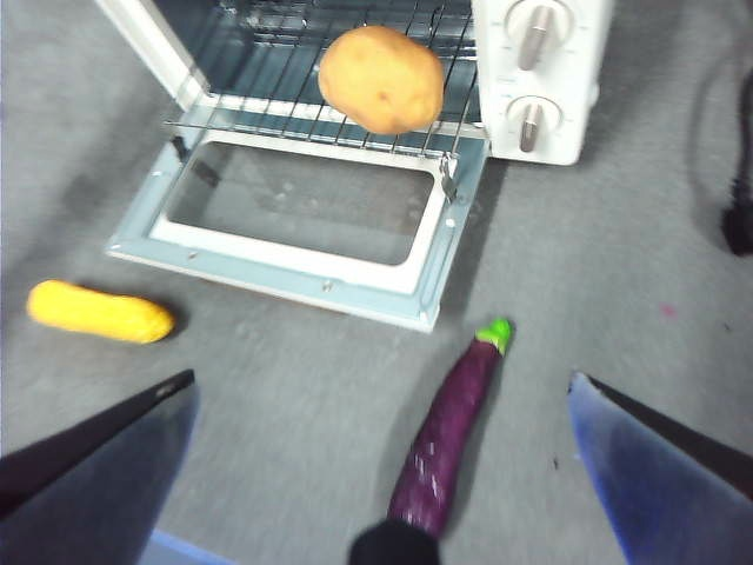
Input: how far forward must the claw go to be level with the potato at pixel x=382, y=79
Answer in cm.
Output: 23.7 cm
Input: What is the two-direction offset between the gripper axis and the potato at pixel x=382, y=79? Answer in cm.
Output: 0.1 cm to the left; 7.0 cm up
